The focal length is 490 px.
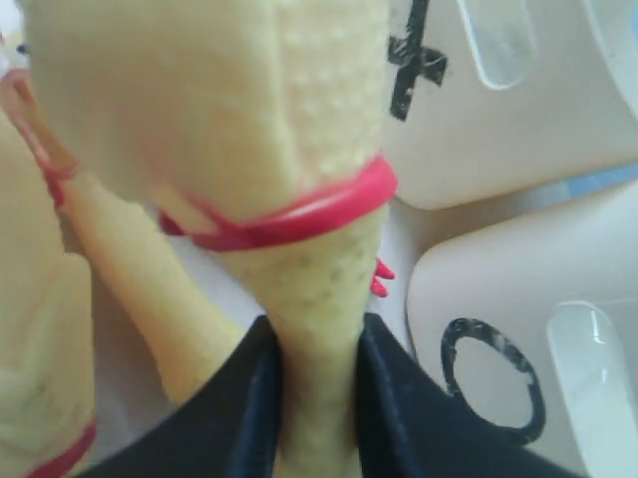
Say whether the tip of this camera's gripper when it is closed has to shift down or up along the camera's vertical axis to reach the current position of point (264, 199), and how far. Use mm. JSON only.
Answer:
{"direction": "up", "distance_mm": 35}

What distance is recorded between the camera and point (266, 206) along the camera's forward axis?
76 millimetres

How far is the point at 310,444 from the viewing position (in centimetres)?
9.8

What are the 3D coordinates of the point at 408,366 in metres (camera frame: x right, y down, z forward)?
(0.016, 0.027, 0.089)

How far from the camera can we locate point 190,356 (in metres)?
0.183

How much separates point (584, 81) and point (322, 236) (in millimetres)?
170

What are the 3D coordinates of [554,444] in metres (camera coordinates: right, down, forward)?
(0.107, 0.102, 0.224)

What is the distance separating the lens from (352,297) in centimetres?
9.0

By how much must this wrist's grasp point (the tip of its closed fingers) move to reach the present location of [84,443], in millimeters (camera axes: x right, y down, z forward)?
(-66, 33, 21)

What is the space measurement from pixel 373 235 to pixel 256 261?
21mm

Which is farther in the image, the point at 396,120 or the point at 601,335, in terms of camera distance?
the point at 396,120

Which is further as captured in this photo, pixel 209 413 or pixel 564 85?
pixel 564 85

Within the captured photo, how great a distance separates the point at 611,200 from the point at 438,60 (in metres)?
0.105

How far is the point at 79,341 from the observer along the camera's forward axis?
0.138m

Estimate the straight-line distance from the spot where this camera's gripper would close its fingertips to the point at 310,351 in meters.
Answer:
0.029

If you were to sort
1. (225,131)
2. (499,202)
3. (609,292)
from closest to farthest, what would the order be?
(225,131) < (609,292) < (499,202)

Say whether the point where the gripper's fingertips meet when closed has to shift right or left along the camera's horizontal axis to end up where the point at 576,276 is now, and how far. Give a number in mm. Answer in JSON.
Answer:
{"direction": "right", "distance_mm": 110}

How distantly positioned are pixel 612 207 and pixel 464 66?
0.306 feet

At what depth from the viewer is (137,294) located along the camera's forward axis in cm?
18.1

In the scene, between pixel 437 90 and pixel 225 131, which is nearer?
pixel 225 131

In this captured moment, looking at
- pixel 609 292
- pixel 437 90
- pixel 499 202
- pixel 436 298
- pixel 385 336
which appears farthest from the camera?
pixel 499 202

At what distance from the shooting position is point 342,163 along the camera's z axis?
0.078 meters

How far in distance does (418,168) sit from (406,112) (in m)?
0.033

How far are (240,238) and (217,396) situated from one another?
26mm

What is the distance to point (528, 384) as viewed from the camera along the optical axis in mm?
231

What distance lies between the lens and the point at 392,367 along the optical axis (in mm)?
88

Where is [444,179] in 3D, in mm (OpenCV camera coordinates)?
(72, -22, 279)
